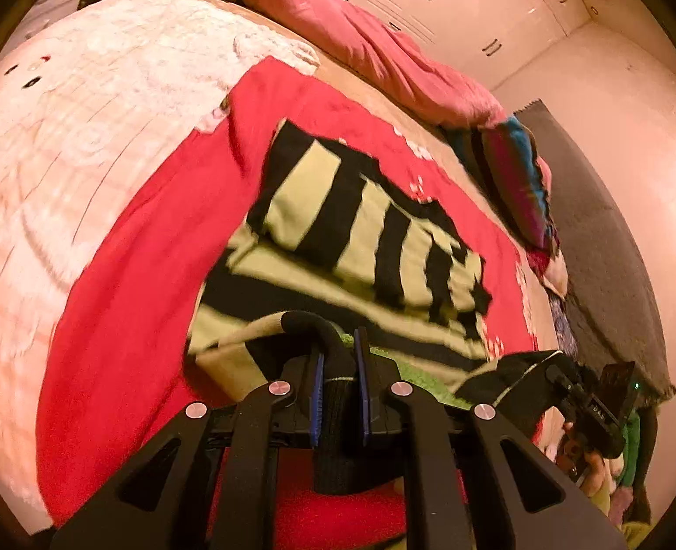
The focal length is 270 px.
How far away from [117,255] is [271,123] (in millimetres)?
241

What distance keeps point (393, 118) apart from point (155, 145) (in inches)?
22.54

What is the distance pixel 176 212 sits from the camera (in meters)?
0.192

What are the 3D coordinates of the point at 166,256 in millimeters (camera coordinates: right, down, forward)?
(-130, -14, 174)

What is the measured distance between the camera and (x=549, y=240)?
0.831 metres

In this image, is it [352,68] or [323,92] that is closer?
[323,92]

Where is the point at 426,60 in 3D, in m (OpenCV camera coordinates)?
(0.280, -0.682, 0.621)

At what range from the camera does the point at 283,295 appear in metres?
0.216

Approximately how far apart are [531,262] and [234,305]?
3.536 ft

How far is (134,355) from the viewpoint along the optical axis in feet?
0.435

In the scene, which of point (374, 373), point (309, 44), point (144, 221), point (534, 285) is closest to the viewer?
point (374, 373)

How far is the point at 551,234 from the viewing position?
0.817 meters

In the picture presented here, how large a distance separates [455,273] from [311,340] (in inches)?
12.32

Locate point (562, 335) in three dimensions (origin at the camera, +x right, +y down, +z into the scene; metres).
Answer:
(0.973, 0.267, 0.847)

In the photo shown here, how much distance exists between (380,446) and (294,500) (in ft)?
0.544

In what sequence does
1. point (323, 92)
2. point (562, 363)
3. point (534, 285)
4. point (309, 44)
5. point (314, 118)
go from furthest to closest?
point (534, 285) → point (309, 44) → point (323, 92) → point (314, 118) → point (562, 363)

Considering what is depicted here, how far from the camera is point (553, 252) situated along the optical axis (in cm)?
84.8

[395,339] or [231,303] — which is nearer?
[231,303]

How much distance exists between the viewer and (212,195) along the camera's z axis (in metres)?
0.220

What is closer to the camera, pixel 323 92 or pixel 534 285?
pixel 323 92

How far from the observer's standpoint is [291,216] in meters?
0.232

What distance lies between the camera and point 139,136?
0.197 metres

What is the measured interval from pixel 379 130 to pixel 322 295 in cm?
37.4
